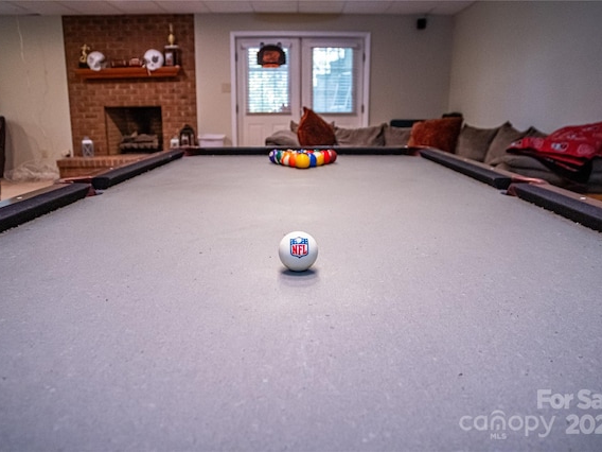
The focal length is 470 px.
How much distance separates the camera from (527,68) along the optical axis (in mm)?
4677

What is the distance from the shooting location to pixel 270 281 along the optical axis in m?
0.94

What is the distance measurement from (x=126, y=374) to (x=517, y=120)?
511 centimetres

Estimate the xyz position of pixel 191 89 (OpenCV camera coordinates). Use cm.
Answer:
(-159, -197, 685)

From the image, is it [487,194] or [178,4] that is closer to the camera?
[487,194]

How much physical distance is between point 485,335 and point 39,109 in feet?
25.2

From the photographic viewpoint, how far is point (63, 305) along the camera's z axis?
2.70ft

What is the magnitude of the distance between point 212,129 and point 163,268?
618 centimetres

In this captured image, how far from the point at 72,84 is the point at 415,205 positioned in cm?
663

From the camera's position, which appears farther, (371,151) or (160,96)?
(160,96)

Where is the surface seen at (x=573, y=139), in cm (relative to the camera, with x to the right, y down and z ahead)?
(193, -61, 332)

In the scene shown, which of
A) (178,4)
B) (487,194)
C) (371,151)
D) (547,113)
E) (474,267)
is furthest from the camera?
(178,4)

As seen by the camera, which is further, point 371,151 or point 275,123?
point 275,123

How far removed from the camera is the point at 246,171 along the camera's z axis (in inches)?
104

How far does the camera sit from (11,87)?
6894mm

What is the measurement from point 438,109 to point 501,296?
21.7 ft

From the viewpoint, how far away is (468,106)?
20.5ft

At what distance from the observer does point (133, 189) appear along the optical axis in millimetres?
1992

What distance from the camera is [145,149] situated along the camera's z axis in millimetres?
7197

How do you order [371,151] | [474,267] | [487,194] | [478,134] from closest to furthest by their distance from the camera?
[474,267] → [487,194] → [371,151] → [478,134]

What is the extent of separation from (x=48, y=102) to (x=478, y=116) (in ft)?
19.7

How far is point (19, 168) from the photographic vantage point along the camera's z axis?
7057mm

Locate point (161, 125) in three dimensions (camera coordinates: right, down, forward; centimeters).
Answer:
(-219, -158, 746)
